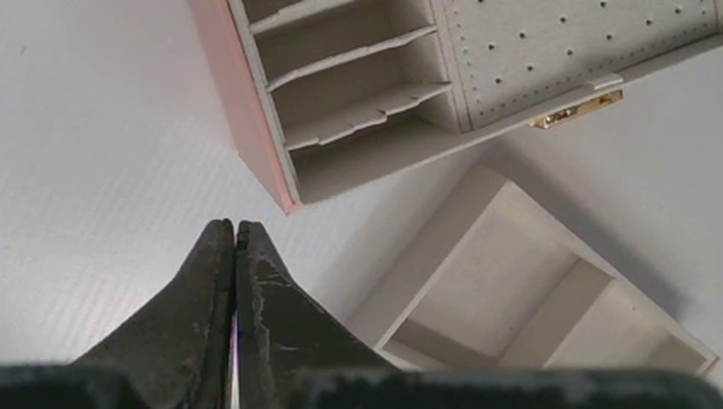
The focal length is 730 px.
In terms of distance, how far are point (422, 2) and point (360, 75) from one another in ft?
0.103

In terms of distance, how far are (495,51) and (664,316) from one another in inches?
8.22

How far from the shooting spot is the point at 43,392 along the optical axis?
0.106 ft

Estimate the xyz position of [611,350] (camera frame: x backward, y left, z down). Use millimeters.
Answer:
(-419, -129, 76)

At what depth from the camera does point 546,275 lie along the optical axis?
0.387 m

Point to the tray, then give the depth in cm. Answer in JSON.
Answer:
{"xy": [522, 287], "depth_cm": 38.5}

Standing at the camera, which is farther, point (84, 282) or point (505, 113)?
point (84, 282)

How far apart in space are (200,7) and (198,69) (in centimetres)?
3.8

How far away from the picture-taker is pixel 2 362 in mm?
304

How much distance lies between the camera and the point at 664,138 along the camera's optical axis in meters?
0.393

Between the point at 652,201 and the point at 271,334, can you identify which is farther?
the point at 652,201

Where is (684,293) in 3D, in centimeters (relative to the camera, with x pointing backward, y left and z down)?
(-43.1, -17.1, 4.7)

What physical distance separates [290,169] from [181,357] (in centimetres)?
15.7

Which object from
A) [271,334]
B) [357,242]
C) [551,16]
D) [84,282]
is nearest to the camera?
[271,334]

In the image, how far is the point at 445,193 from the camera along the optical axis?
355mm

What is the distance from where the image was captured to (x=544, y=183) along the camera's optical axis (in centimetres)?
37.6

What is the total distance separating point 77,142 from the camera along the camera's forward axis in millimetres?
287

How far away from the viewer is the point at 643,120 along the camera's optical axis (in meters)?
0.385
